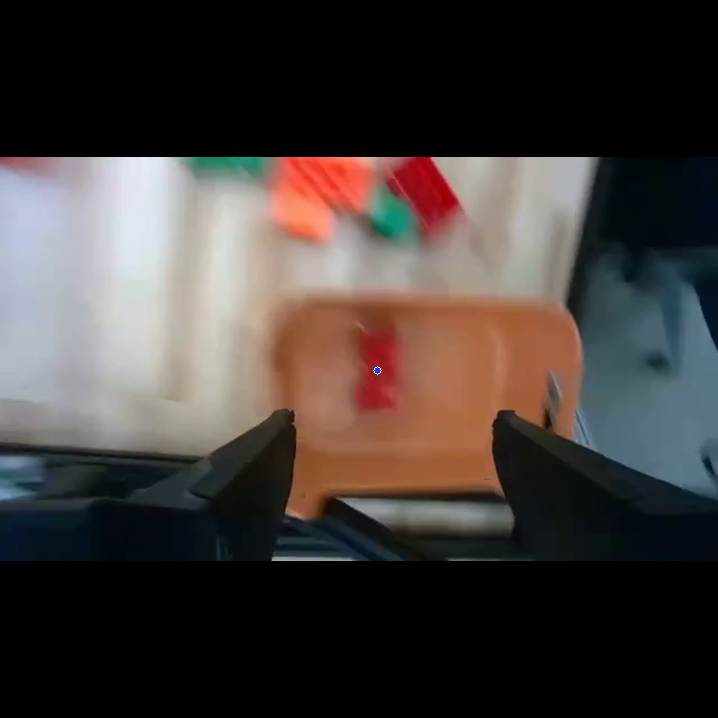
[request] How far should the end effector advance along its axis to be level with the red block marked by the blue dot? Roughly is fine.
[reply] Approximately 17 cm.
